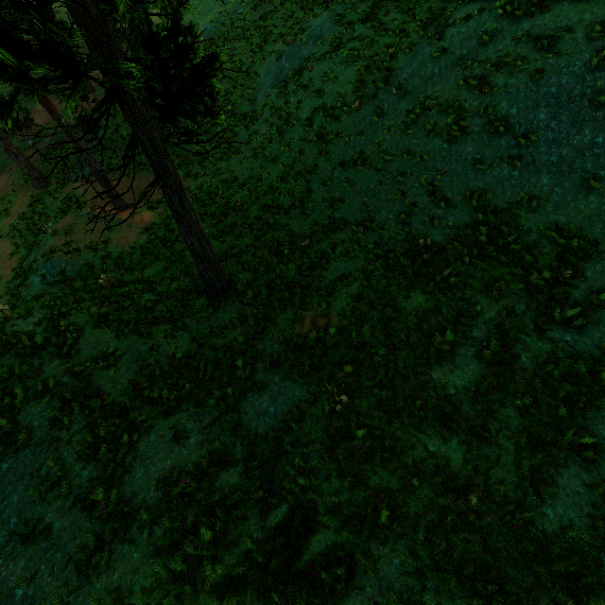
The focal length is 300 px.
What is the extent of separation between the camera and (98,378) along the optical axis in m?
8.47

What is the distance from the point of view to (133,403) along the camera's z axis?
8094 mm

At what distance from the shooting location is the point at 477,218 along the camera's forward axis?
973 cm

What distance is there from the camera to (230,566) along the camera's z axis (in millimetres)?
5301

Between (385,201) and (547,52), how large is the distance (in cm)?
646

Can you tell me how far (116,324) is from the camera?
10.5 m

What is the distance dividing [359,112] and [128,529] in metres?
17.0

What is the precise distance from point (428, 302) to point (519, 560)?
5.70 metres

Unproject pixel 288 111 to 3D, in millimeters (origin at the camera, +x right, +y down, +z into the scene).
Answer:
(-800, -11173, 17656)

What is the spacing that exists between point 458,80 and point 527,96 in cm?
260

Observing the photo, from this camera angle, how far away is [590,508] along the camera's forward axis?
5410 mm

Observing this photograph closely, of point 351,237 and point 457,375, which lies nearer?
point 457,375

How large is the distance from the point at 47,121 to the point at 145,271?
27784 millimetres

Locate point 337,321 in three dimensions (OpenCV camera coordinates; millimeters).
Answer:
(1068, 600, 9359)

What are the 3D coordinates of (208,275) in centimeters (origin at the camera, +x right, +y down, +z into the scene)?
(-363, -104, 1166)

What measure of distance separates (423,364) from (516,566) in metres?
3.83

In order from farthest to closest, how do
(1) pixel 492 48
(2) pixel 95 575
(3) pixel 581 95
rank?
(1) pixel 492 48 > (3) pixel 581 95 > (2) pixel 95 575

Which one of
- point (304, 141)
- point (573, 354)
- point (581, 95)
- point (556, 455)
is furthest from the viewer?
point (304, 141)

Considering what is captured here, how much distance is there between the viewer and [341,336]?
29.1 feet

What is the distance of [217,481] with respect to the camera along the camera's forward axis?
21.6 feet

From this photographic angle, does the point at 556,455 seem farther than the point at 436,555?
Yes

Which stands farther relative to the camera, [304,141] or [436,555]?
[304,141]

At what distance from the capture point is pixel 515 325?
7.76m
